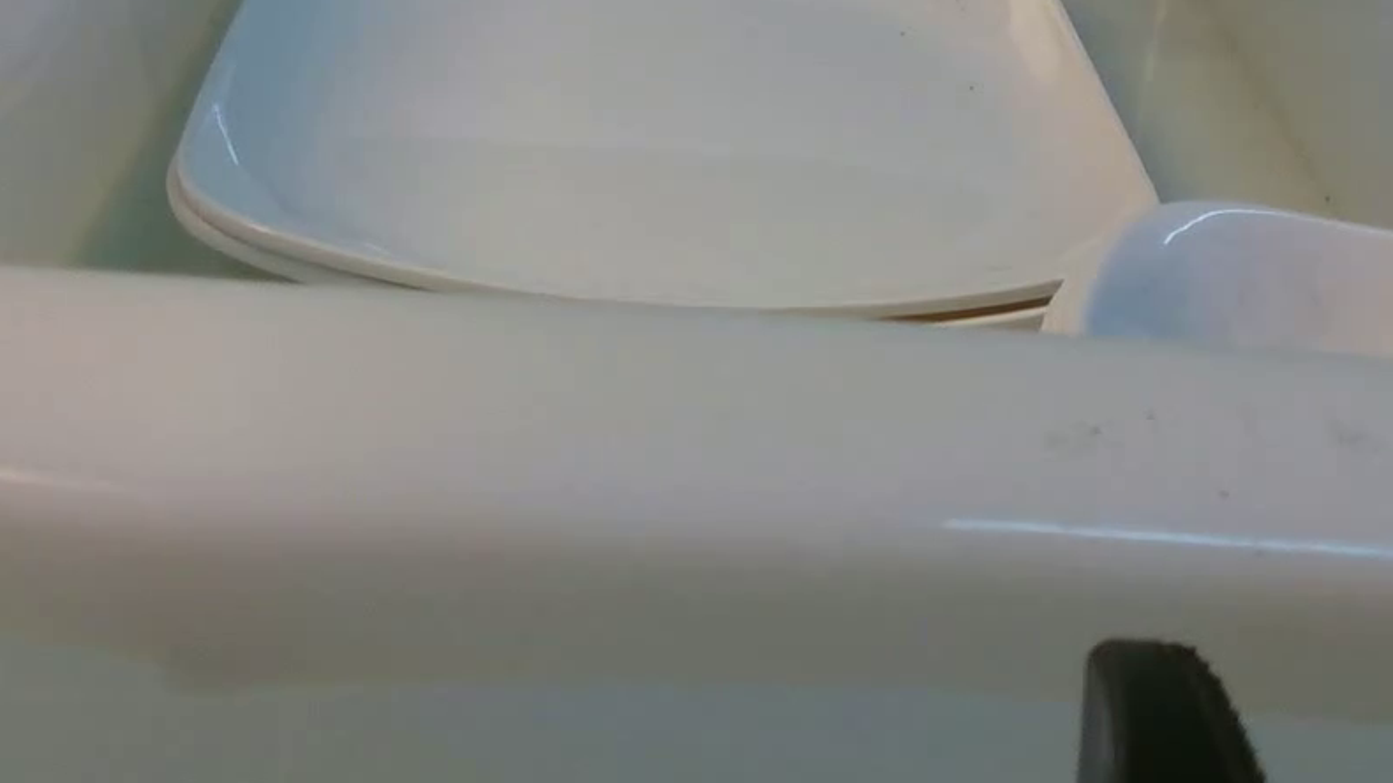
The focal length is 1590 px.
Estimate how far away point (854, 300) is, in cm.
34.9
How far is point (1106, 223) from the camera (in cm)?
37.5
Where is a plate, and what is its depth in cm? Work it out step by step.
Pixel: (573, 94)
Edges: (214, 62), (1120, 126)
Size in the image = √((1120 − 214)² + (126 − 62)²) = 908 px
Physical size ≈ 22.5 cm
Distance = focal length × physical size / size in the image = 1590 × 22.5 / 908 = 39.4 cm
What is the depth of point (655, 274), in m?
0.367
